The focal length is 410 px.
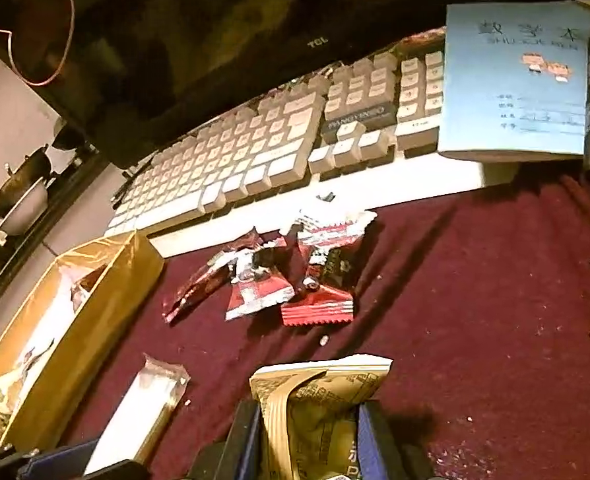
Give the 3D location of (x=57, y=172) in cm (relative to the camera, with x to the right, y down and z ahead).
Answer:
(-89.1, -28.6, 134.4)

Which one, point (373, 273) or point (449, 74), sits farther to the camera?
point (449, 74)

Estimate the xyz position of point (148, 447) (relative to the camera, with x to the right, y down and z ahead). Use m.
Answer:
(-0.078, 0.105, 0.182)

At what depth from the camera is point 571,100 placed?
0.560 feet

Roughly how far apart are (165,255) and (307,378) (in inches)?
10.67

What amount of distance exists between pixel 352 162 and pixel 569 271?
0.156m

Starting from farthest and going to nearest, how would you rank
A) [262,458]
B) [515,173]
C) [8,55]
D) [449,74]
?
[8,55]
[449,74]
[515,173]
[262,458]

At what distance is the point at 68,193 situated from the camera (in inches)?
44.33

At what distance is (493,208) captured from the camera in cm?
18.1

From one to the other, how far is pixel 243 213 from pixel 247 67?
0.165 meters

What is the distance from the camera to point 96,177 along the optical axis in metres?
1.202

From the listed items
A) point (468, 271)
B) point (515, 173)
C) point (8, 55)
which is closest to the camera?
point (468, 271)

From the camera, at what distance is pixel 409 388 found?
5.42 inches

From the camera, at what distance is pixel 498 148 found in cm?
17.1

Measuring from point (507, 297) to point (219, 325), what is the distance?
0.516 feet

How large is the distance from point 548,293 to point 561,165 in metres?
0.076

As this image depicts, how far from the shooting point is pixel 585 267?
127 millimetres

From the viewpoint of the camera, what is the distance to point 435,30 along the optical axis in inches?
11.55

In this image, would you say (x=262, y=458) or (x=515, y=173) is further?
(x=515, y=173)

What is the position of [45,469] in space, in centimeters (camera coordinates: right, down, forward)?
(-13.8, 11.7, 16.3)

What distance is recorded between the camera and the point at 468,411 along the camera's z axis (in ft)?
0.387

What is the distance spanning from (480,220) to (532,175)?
0.040m

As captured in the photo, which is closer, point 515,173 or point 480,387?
point 480,387
